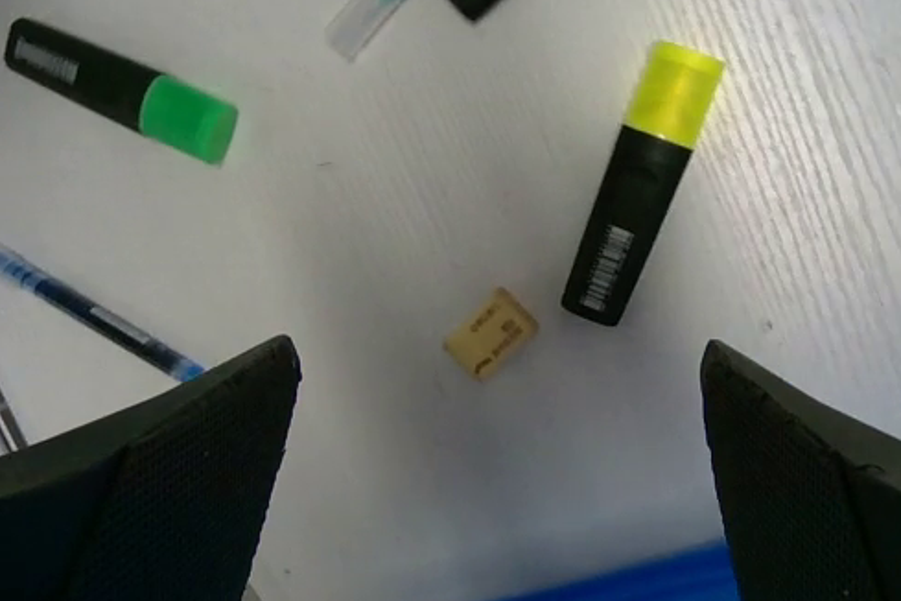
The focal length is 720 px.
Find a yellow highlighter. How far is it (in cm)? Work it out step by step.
Location: (640, 185)
Opposite edges: (585, 317), (693, 48)
Size in the image = √((693 - 585)² + (317 - 48)²) = 290 px
Real size ≈ 10.4 cm
Depth = focal length × real size / size in the image = 720 × 10.4 / 290 = 25.8 cm
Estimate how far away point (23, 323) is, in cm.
33.7
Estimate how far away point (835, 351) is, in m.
0.272
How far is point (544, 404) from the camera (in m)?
0.297
